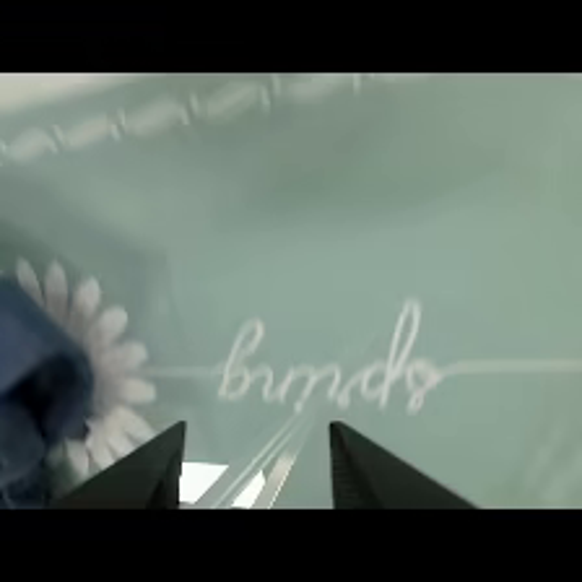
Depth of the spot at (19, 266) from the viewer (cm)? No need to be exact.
30
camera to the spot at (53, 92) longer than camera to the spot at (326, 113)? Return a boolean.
True
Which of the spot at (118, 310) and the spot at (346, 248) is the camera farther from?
spot at (118, 310)
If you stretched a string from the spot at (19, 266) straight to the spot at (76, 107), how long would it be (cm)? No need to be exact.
9
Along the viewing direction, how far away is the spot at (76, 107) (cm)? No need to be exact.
26
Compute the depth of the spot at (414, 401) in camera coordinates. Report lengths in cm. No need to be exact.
24
